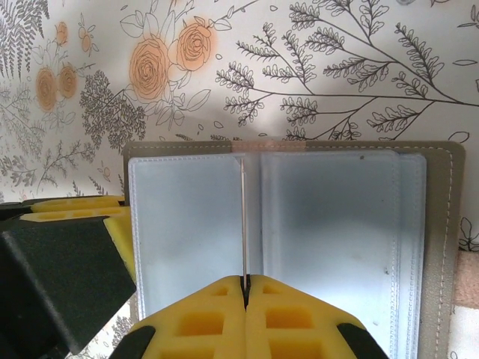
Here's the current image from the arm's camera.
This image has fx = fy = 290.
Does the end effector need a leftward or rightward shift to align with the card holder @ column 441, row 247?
Right
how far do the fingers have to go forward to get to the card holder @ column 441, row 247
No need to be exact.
2 cm
